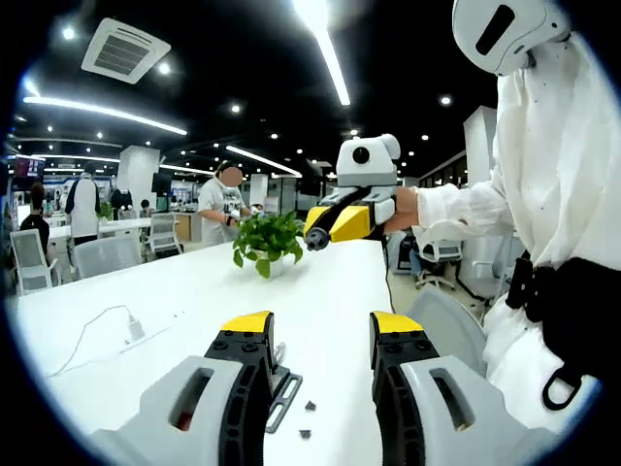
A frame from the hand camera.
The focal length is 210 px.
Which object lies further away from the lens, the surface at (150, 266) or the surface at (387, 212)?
the surface at (150, 266)

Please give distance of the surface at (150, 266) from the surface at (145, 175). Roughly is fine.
around 533 cm

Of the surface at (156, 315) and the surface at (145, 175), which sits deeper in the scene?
the surface at (145, 175)

